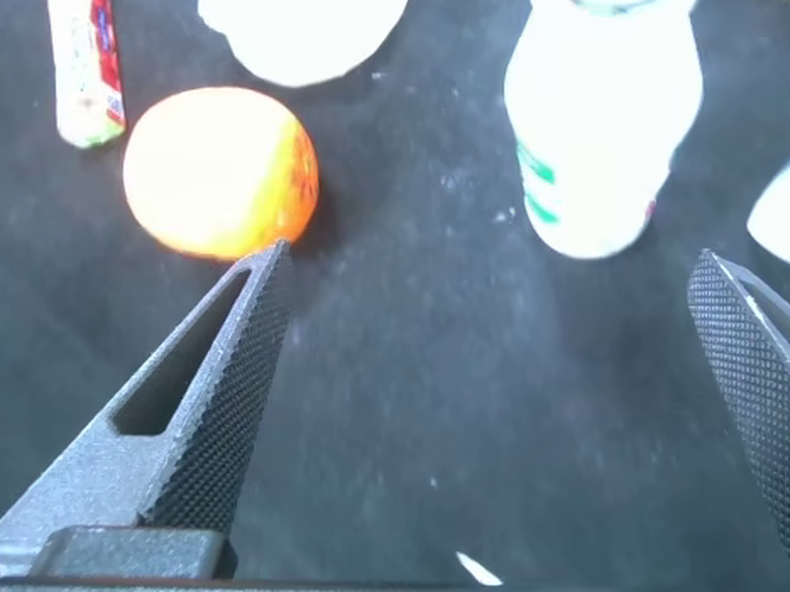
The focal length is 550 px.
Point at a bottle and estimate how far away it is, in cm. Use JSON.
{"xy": [606, 68], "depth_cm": 11.9}
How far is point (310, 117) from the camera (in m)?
0.276
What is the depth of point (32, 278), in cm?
28.9
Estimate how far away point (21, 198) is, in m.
0.303
